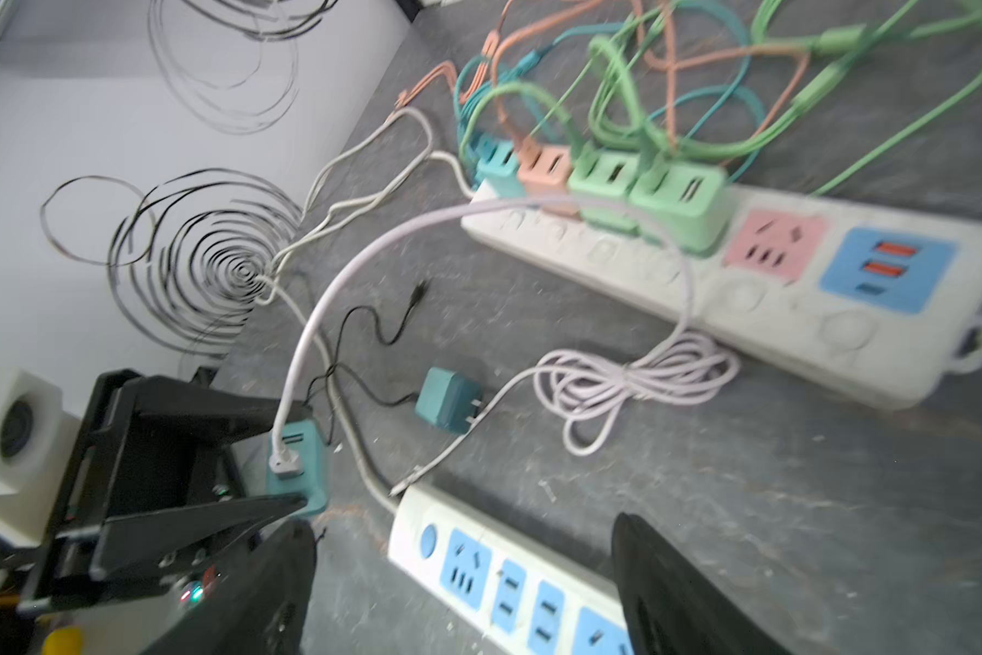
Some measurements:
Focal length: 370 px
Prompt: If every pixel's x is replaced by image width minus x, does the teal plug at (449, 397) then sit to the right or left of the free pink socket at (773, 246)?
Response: right

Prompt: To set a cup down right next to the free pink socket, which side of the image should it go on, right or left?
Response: right

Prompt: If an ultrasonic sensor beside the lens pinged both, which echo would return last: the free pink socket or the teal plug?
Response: the teal plug

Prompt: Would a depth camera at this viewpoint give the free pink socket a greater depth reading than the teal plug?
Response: no

